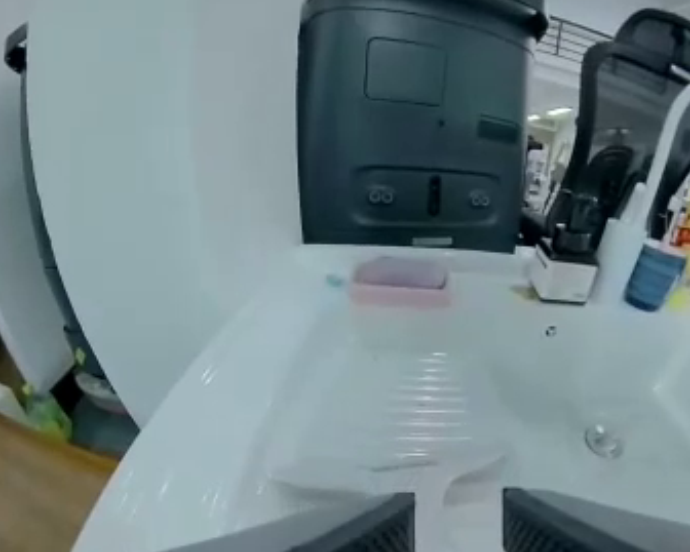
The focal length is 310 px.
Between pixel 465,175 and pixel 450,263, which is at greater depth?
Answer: pixel 465,175
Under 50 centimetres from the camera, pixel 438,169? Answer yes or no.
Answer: no
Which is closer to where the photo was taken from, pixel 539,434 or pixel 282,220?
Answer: pixel 539,434
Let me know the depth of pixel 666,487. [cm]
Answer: about 17.4 centimetres
